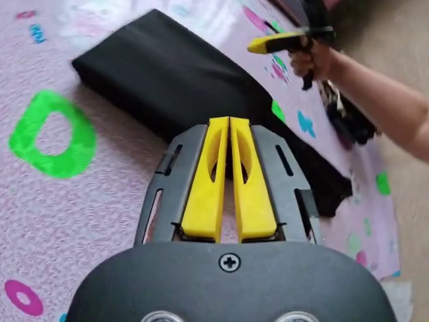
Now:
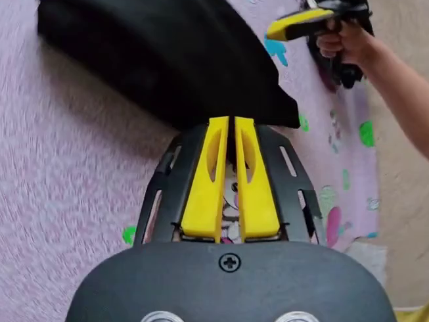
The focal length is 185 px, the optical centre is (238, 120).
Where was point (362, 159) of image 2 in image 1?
[381, 207]
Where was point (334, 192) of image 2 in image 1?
[359, 238]
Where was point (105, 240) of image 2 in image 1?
hidden
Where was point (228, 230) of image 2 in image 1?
hidden
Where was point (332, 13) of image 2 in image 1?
moved
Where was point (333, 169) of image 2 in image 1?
[356, 217]
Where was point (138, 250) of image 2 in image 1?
on the gripper
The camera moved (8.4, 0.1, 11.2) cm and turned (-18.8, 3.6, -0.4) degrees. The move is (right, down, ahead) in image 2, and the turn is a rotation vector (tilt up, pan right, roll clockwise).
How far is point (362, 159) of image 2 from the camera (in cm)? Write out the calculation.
In image 1: (381, 207)
Lens distortion: too large to triangulate
Depth by eye ≈ 77.7 cm
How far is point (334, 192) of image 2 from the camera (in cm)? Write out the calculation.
In image 1: (359, 238)
Lens distortion: too large to triangulate
Depth by eye ≈ 50.4 cm
